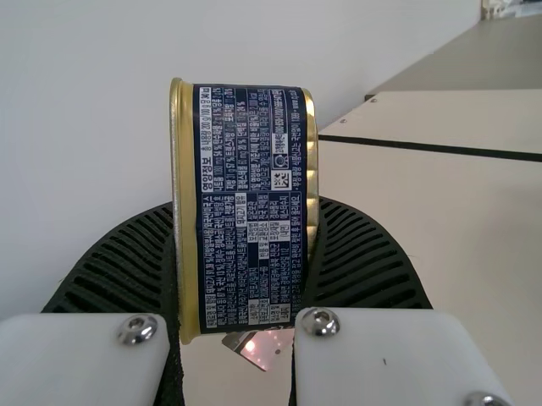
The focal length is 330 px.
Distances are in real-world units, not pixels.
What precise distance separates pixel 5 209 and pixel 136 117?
0.186 m

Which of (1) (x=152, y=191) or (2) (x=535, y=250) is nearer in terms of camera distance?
(2) (x=535, y=250)

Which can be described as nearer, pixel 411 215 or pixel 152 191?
pixel 411 215

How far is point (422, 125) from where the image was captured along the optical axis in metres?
0.593

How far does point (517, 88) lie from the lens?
26.78 inches

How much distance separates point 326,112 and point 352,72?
0.140m

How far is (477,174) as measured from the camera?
424 millimetres

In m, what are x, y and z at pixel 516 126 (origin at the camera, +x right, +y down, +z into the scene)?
(0.382, -0.111, 0.509)

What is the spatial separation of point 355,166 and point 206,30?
0.305 m

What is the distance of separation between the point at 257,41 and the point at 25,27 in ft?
1.102

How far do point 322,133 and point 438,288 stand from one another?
420mm

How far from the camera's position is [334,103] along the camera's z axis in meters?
0.766

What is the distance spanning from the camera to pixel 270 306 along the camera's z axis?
0.351 feet

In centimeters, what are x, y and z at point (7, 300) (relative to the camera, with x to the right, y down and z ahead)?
(-29.7, 11.6, 36.8)

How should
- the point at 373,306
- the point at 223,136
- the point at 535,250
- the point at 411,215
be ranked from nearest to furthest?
the point at 373,306 → the point at 223,136 → the point at 535,250 → the point at 411,215

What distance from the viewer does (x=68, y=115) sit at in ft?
1.263

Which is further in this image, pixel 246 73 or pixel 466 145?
pixel 246 73

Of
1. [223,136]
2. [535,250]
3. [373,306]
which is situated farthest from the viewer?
[535,250]

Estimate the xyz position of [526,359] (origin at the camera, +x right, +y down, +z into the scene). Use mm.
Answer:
(182, 116, 234)

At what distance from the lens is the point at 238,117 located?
0.101 meters

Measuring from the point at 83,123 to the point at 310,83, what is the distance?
1.482 feet

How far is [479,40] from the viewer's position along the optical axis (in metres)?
1.182

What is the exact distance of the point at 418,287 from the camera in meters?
0.083
